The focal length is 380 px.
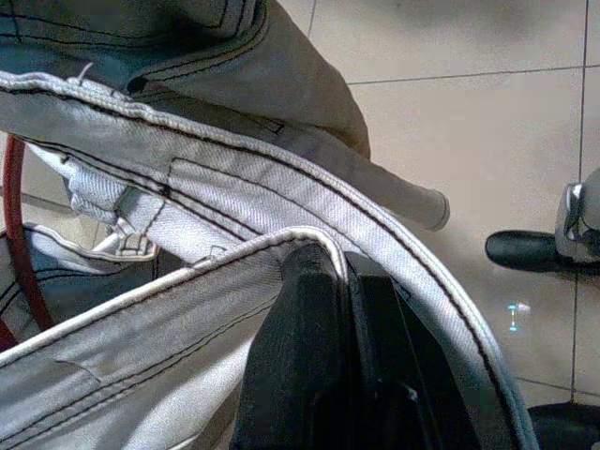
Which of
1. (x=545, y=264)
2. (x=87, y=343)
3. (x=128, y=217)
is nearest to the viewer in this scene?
(x=87, y=343)

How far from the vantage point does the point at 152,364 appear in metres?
0.103

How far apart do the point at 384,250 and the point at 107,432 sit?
93 mm

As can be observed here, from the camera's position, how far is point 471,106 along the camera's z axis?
2.436 ft

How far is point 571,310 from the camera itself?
61.6 centimetres

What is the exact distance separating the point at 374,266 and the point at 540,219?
69.5 centimetres

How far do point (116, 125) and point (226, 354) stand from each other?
0.070 m

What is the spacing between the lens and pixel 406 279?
94 millimetres

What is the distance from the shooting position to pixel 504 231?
0.670 metres

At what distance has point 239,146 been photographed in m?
0.098

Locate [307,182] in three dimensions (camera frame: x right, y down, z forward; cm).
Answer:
(0.1, -1.1, 10.1)

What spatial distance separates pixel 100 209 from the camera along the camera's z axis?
127 millimetres

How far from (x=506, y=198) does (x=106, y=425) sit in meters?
0.726

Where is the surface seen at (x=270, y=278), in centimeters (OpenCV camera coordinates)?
(-0.9, 1.5, 10.3)

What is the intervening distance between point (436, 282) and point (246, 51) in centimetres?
8.2

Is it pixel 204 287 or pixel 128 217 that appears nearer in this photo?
pixel 204 287

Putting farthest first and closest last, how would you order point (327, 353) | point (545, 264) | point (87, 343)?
point (545, 264) > point (87, 343) > point (327, 353)

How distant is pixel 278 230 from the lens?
0.102 meters

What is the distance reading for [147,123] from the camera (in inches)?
3.64

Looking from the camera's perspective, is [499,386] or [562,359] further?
[562,359]

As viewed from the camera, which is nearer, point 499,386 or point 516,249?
point 499,386

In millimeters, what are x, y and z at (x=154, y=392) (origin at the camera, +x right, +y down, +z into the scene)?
(-43, 48, 108)

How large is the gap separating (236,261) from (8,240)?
5.25 inches
